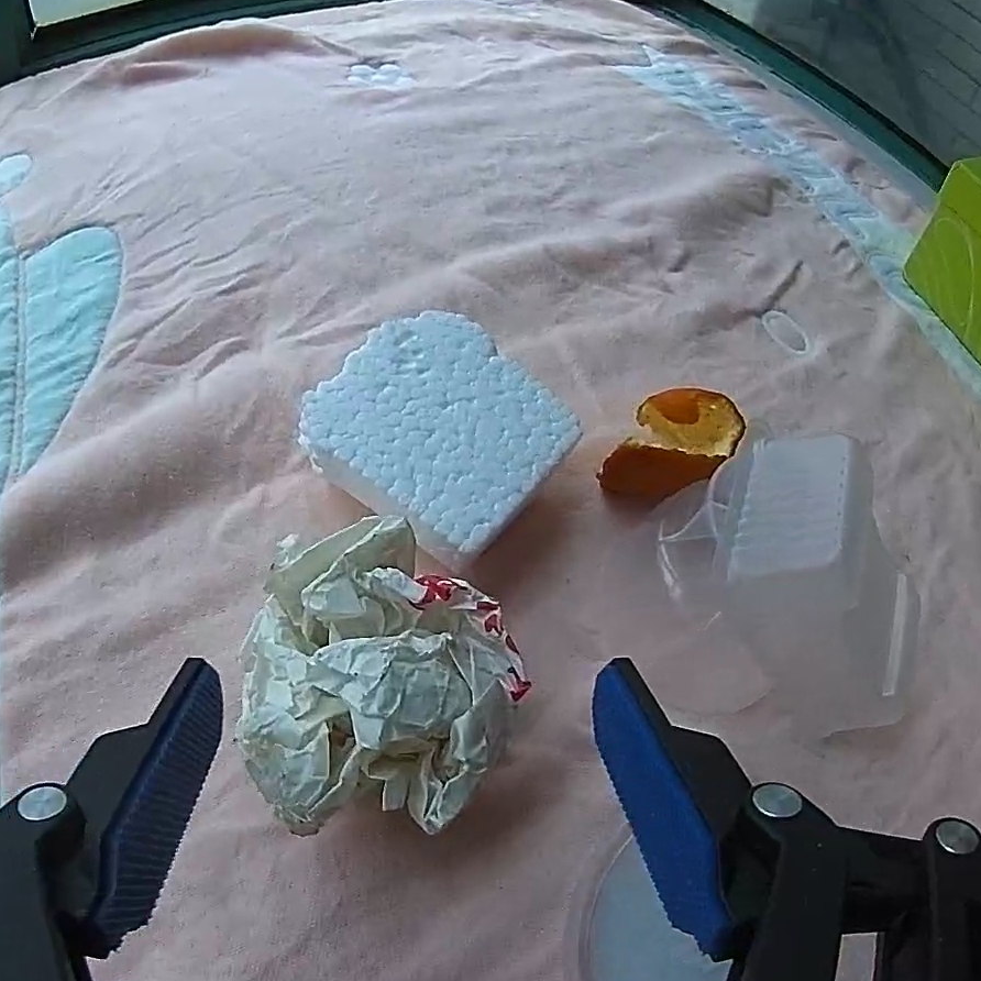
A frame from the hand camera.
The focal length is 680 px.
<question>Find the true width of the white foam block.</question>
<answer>approx. 0.062 metres</answer>
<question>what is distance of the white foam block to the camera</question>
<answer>approx. 0.175 metres</answer>
